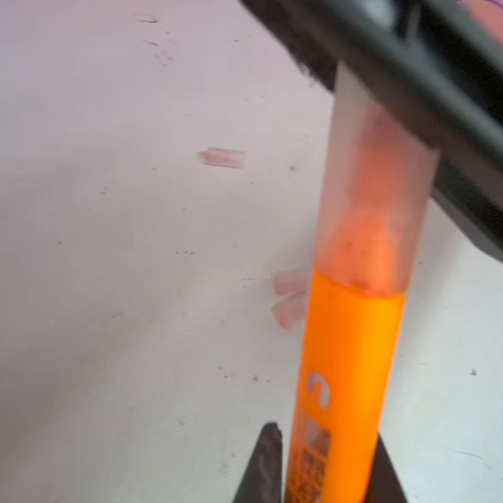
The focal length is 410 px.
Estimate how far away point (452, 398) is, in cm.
30.8
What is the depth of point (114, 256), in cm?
29.3
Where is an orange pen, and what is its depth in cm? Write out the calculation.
Position in the image: (325, 466)
Edges: (306, 326), (396, 338)
Size in the image = √((396 − 306)² + (338 − 326)²) = 91 px
Physical size ≈ 1.3 cm
Distance = focal length × physical size ÷ size in the image = 410 × 1.3 ÷ 91 = 5.9 cm
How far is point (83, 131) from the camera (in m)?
0.36
